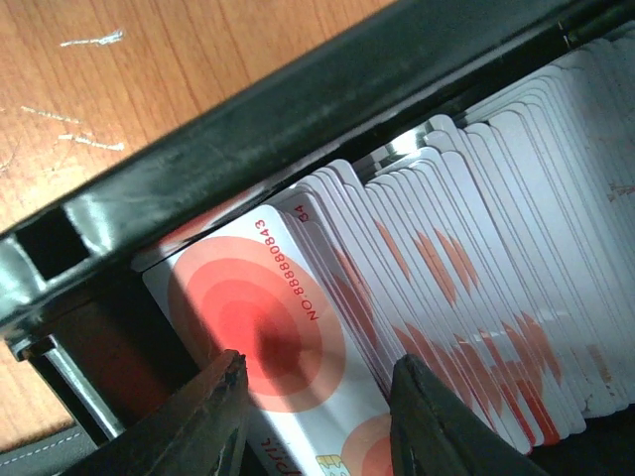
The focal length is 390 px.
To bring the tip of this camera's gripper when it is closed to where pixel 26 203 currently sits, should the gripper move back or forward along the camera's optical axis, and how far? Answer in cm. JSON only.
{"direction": "forward", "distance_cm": 2.7}

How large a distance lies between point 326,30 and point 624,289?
10.7 centimetres

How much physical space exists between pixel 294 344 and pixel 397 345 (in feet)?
0.09

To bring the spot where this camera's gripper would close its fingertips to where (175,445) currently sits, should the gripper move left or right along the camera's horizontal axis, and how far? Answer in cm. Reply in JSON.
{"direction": "left", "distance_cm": 2.1}

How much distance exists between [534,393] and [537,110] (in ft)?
0.24

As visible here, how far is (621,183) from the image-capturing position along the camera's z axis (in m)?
0.09

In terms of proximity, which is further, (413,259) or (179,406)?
(413,259)

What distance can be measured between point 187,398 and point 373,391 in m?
0.05

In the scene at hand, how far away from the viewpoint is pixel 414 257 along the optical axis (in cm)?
9.8

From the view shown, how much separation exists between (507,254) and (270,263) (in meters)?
0.06

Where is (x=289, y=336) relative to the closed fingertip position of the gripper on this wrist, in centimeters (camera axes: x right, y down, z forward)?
(-0.8, -0.8, 0.1)

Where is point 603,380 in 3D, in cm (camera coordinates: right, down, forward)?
(7.6, 3.8, 10.1)

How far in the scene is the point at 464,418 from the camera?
0.06m

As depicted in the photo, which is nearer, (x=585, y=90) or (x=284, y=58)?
(x=585, y=90)

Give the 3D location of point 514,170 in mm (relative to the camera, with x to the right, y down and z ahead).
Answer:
(47, -16, 91)

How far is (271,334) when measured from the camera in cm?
9.7

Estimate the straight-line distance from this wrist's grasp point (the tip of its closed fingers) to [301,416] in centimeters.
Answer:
1.6

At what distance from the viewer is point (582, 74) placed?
88mm

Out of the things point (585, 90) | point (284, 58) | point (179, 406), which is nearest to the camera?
point (179, 406)

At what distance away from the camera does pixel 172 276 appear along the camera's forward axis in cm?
10.1

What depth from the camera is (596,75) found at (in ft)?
0.29

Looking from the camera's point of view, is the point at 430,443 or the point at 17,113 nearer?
the point at 430,443

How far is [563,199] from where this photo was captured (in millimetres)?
92

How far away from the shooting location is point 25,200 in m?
0.12

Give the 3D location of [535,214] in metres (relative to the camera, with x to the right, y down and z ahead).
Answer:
(0.053, -0.005, 0.094)

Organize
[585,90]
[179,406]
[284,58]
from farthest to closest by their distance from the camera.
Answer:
1. [284,58]
2. [585,90]
3. [179,406]

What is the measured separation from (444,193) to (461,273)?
2.1cm
